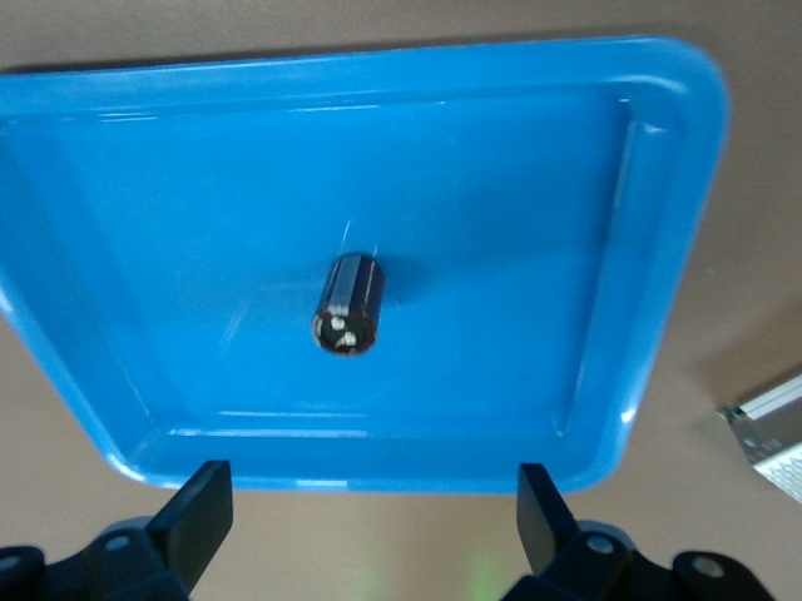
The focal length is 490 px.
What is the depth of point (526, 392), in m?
0.302
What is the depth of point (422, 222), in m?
0.237
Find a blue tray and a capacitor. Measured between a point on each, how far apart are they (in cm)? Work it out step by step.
Blue tray: at (652, 251), depth ≈ 21.4 cm
Capacitor: at (348, 304), depth ≈ 21.2 cm
Gap across the image ≈ 13.6 cm
Depth gap = 21.4 − 21.2 = 0.2 cm
Distance = √(gap across the image² + depth gap²) = √(13.6² + 0.2²) = 13.6 cm
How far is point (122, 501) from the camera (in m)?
0.400
